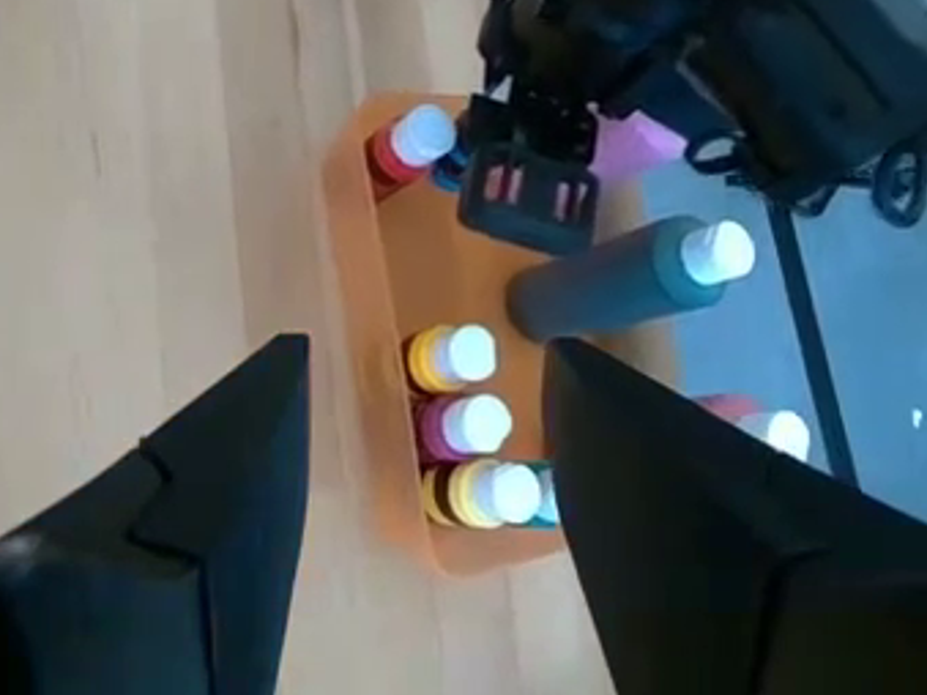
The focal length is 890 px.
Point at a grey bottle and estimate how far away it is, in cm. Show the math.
Pixel: (633, 272)
Opposite edges: (620, 235), (643, 323)
Apparent span = √((643 − 620)² + (323 − 235)²) = 91 px
Physical span ≈ 4.8 cm
Distance from the camera = focal length × physical span / apparent span = 890 × 4.8 / 91 = 46.9 cm
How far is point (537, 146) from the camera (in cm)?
38.2
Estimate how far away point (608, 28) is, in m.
0.327
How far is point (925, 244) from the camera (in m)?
2.113
